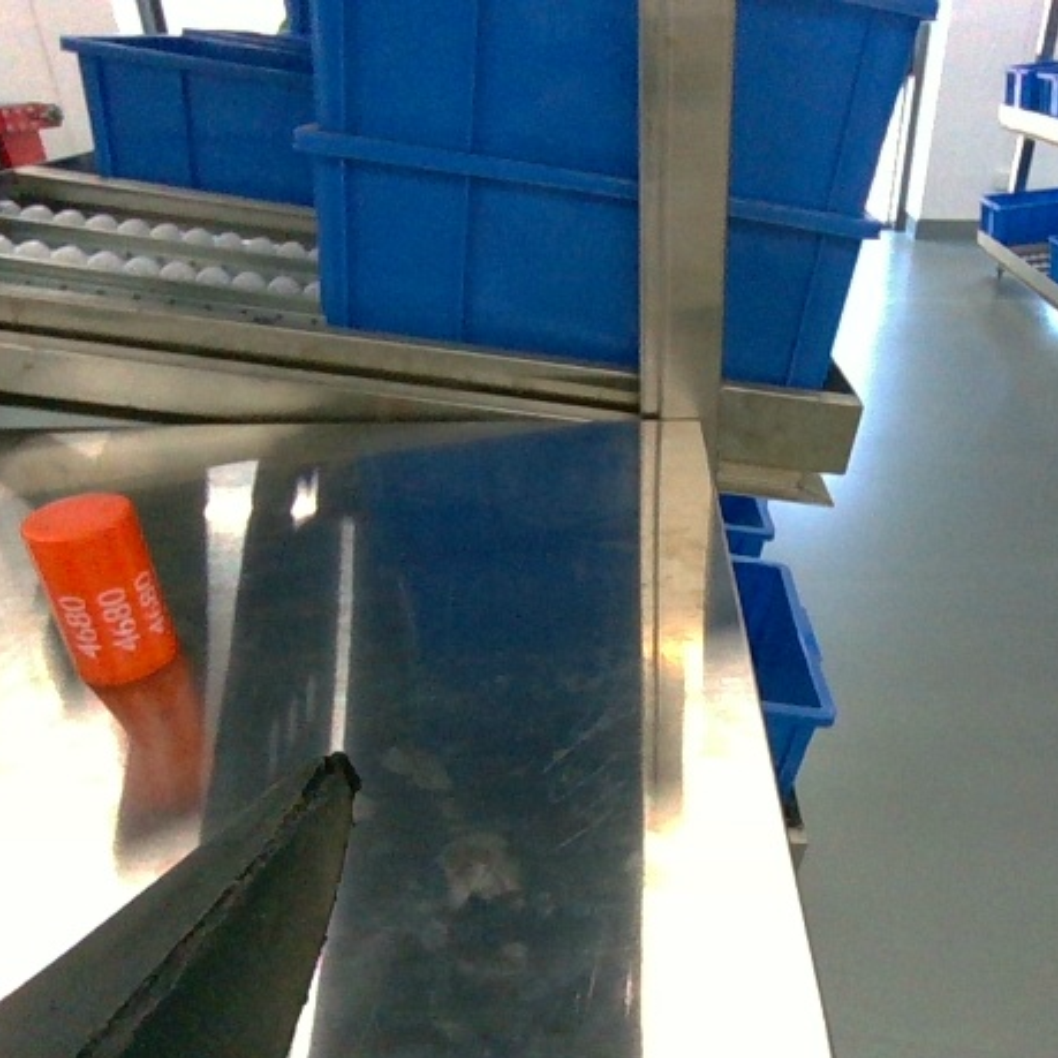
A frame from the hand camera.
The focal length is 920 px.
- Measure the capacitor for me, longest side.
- 9.5 cm
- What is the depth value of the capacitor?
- 42.5 cm
